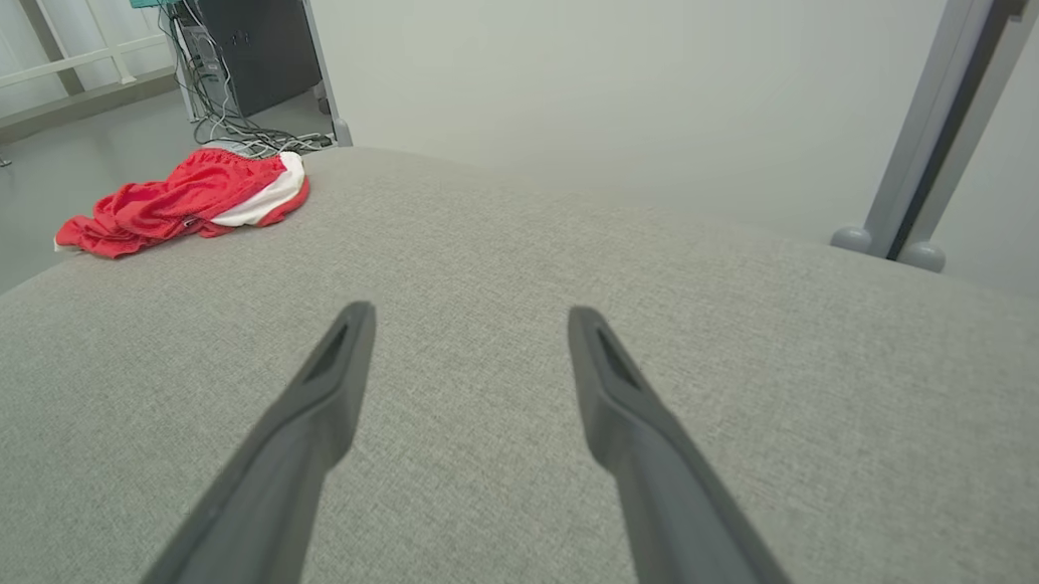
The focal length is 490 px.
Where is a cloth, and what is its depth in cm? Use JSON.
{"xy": [226, 190], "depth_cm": 43.2}
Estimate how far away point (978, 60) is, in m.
0.425
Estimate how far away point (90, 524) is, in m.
0.225
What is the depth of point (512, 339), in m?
0.275
